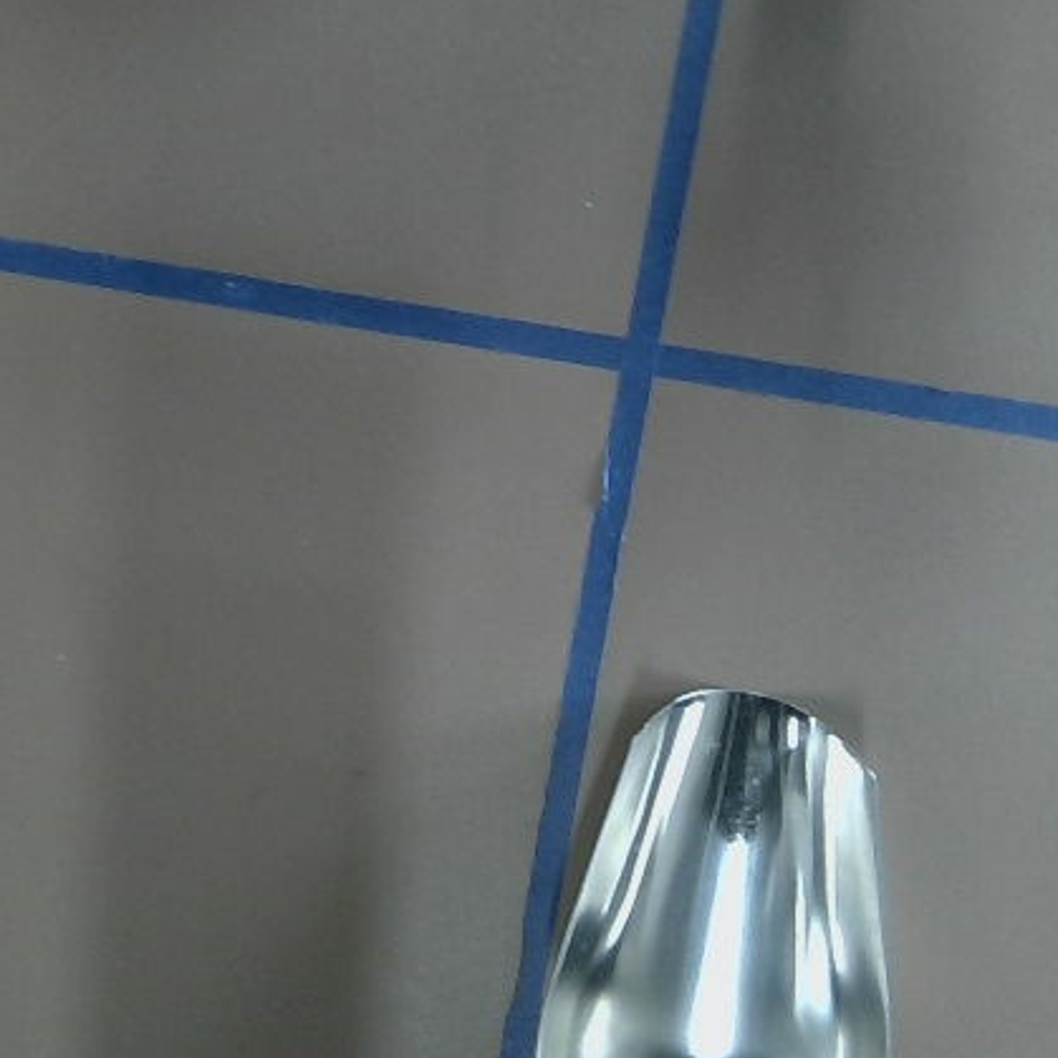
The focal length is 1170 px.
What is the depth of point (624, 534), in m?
0.349
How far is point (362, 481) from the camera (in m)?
0.350
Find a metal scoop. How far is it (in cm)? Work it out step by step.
Location: (713, 1008)
Opposite edges: (569, 924), (879, 924)
Apparent size = 879 - 569 = 310 px
Real size ~ 8.9 cm
Depth = focal length * real size / apparent size = 1170 * 8.9 / 310 = 33.6 cm
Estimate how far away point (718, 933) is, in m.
0.333
